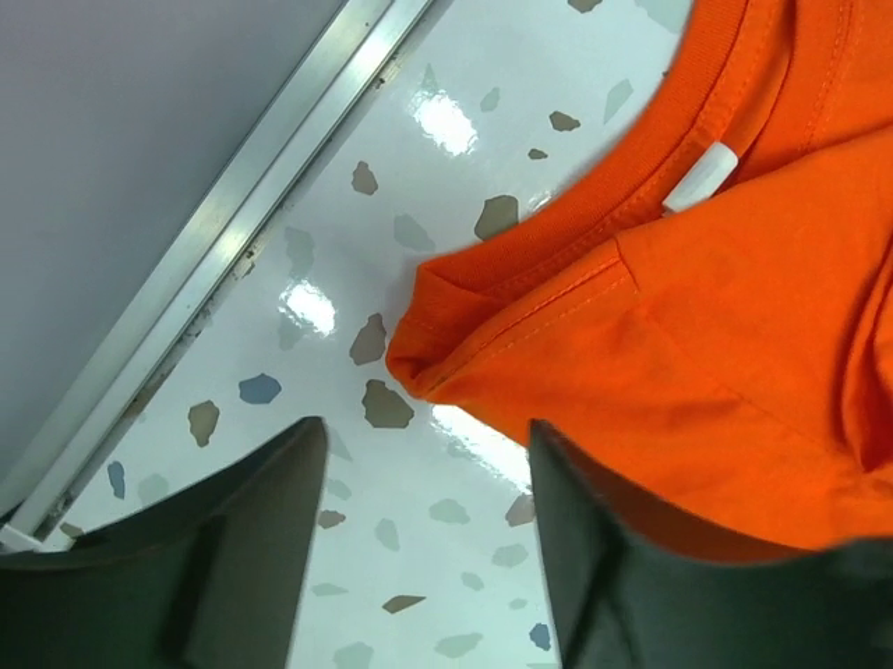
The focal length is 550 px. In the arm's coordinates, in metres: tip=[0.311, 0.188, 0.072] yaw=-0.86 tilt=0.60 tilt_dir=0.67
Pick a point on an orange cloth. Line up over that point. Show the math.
Orange cloth: at (705, 344)
Where the gripper would land: (426, 375)
Error right in the image ~ 0.103 m
Error up in the image ~ 0.009 m
Image right, in the arm's axes = (cos(yaw), sin(yaw)) = (cos(-0.86), sin(-0.86)) = (0.652, -0.758)
Image up, in the arm's axes = (-sin(yaw), cos(yaw)) = (0.758, 0.652)
Move = error right * image right + error up * image up = 0.103 * (0.652, -0.758) + 0.009 * (0.758, 0.652) = (0.074, -0.072) m
New position = tip + move = (0.311, 0.188) + (0.074, -0.072) = (0.385, 0.116) m
Distance to move = sqrt(0.074**2 + (-0.072)**2) = 0.103 m
Lined up already (within 0.02 m)? 0.103 >= 0.02, so no
